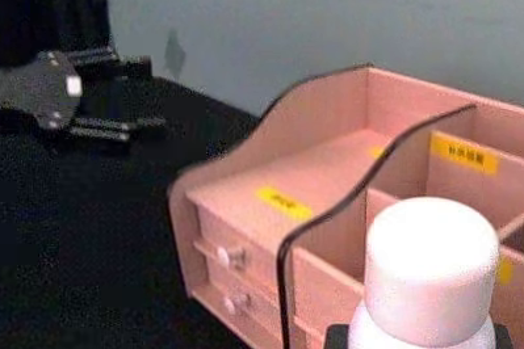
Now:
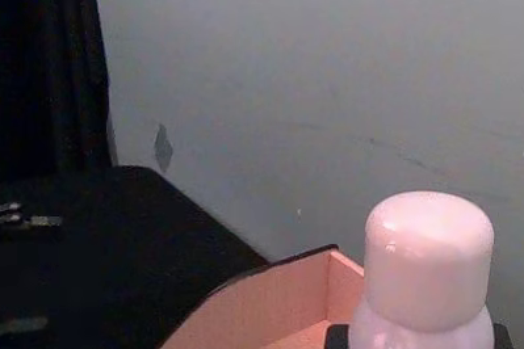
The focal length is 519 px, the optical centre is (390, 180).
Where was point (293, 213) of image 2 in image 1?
hidden
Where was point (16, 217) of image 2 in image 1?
[116, 56]
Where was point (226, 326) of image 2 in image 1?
[300, 118]
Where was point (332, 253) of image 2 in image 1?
[370, 70]
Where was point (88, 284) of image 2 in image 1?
[144, 152]
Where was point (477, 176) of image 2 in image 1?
[476, 5]
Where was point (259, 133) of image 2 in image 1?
[275, 15]
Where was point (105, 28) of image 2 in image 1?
out of view
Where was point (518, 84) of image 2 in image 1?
out of view
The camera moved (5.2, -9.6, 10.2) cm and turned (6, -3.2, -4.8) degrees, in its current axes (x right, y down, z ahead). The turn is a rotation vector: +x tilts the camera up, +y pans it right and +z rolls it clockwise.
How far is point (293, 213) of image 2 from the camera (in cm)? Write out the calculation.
In image 1: hidden, so can't triangulate
Estimated depth: about 55.0 cm
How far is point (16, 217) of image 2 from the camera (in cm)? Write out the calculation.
In image 1: (116, 56)
Lens distortion: small
With the camera's turn undone = (116, 56) rotated by (-6, 3.2, 4.8) degrees = (166, 95)
Shift in x = 166 - 16 = 150 px
Pixels from centre = 166 - 390 = -224 px
Depth = (focal length * move right - pixels from centre * move ahead) / shift = (519 * 5.2 - (-224) * 10.2) / 150 = (2698.8 - (-2284.8)) / 150 = 4983.6 / 150 = 33.2 cm
